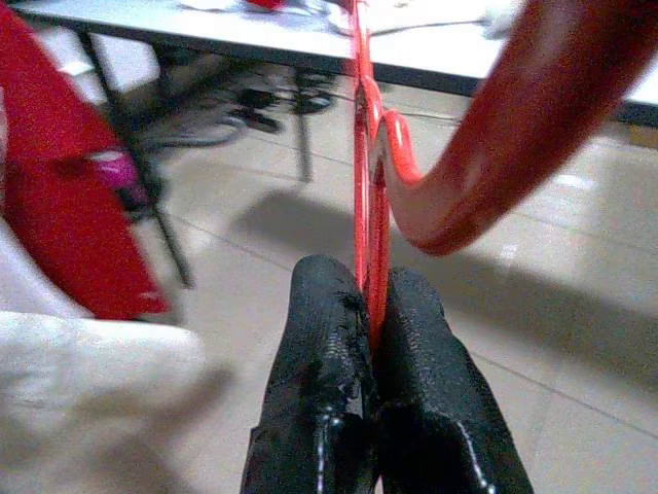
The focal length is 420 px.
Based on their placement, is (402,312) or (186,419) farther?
(186,419)

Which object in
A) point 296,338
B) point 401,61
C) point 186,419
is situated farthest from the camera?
point 186,419

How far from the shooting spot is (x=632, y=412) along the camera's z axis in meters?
0.819

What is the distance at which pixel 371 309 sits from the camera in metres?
0.075

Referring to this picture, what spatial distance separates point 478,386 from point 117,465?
1.007 metres

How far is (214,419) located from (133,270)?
1.189 feet

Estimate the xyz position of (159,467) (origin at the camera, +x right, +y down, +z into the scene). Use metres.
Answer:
(-0.343, 0.459, 0.835)

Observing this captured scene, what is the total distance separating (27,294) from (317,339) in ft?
2.638

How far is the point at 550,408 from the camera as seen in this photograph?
83.4 cm

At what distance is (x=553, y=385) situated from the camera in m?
0.864

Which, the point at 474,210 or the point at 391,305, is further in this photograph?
the point at 391,305

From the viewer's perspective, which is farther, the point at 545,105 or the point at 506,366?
the point at 506,366

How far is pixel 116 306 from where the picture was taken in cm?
85.6

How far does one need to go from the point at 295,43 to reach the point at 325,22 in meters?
0.075

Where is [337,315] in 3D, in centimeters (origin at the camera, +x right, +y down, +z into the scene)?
(0.2, 1.2, 6.8)

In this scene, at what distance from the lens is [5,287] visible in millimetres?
663

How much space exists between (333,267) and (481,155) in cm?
4.1

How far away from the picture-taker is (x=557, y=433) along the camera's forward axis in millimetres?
801

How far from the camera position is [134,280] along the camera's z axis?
84.1 cm

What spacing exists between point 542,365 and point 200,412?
0.753m

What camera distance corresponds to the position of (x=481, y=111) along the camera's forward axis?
0.150 ft

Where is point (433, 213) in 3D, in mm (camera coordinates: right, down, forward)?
(15, -4, 58)

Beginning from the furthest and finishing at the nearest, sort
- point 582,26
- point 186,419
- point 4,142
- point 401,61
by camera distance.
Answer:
point 186,419, point 4,142, point 401,61, point 582,26
